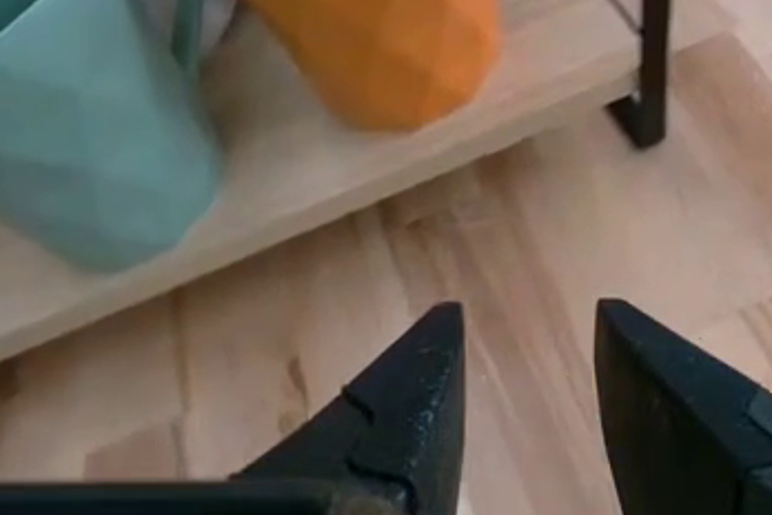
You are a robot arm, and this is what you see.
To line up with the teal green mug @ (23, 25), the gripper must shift left.
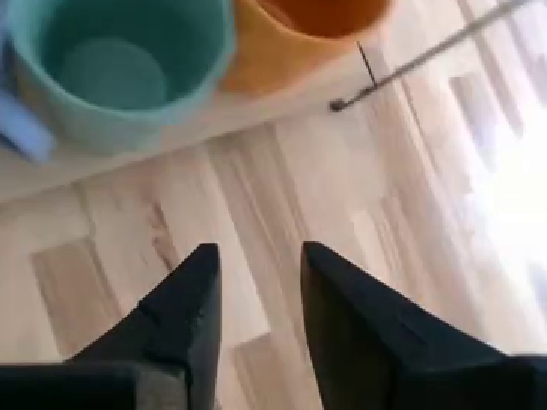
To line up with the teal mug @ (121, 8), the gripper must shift left.
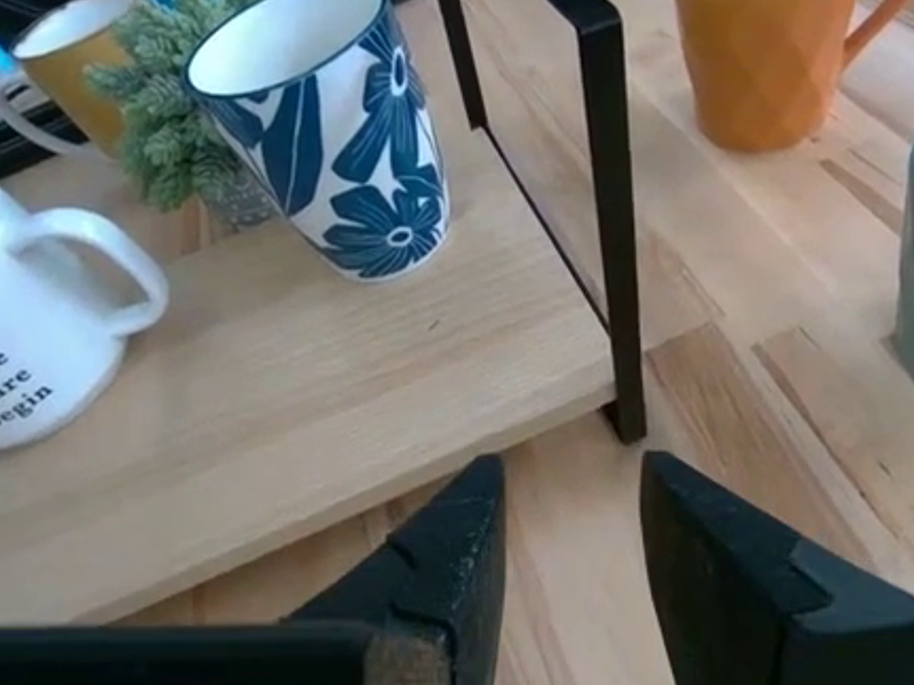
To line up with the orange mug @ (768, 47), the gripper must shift right.
